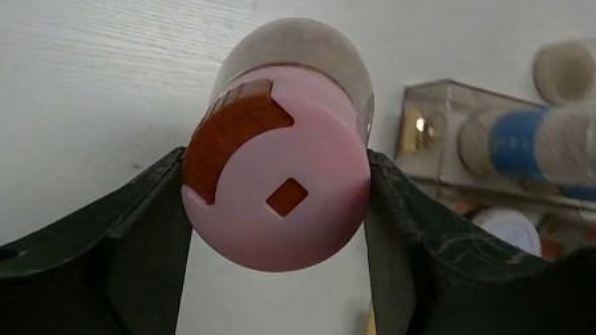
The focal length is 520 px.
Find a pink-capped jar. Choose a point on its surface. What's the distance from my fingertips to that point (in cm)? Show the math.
Where the fingertips would meet: pixel (279, 162), depth ≈ 14.9 cm
Pink-capped jar: pixel (276, 168), depth ≈ 12.6 cm
Ahead = object depth - fingertip depth = 12.6 - 14.9 = -2.3 cm
Right of the fingertips ≈ 0.0 cm
Down from the fingertips ≈ -0.1 cm
Total distance = sqrt(ahead^2 + right^2 + down^2) = sqrt((-2.3)^2 + 0.0^2 + (-0.1)^2) = 2.3 cm
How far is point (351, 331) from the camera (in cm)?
43.2
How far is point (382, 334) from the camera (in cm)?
12.1
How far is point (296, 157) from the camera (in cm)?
12.5
